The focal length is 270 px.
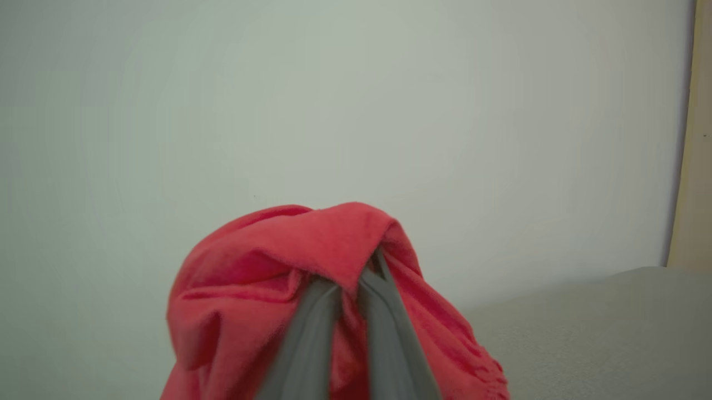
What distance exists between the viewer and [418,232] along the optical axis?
634 millimetres

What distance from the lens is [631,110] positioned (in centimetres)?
73.1

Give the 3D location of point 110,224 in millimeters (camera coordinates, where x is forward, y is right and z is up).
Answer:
(478, -444, -1)

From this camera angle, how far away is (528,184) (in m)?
0.683

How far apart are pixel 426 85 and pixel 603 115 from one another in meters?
0.554

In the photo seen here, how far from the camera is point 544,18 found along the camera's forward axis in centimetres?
60.9

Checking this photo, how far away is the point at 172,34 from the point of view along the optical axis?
1.483ft

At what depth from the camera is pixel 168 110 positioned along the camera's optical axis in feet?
1.549

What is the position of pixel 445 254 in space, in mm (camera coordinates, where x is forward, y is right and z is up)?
(663, 227, -77)

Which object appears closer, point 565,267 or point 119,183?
point 119,183

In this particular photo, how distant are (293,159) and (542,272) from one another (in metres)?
0.738

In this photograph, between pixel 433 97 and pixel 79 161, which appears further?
pixel 433 97

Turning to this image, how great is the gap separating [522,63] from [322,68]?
479 mm

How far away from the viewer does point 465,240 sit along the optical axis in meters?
0.667

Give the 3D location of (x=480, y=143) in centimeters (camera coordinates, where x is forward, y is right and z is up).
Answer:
(63.0, 30.2, 19.1)

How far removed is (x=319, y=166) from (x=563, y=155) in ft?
2.136

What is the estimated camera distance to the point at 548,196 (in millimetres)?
705

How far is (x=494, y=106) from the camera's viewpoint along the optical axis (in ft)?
2.037

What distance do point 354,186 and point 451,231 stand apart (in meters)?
0.269

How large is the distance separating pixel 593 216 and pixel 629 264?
0.270 meters
